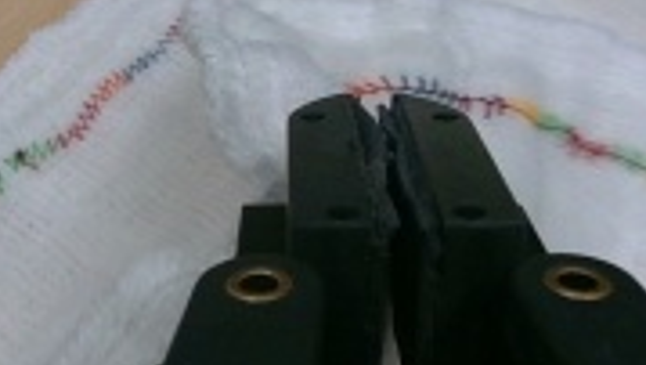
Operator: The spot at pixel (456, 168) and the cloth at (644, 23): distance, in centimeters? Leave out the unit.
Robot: 12.4
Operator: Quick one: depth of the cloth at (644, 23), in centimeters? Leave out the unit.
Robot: 19.6
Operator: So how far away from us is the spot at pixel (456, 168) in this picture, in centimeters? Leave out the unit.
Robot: 9.6
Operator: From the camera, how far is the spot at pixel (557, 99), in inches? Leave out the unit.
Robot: 7.1
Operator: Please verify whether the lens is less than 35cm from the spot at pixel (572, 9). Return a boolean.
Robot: True
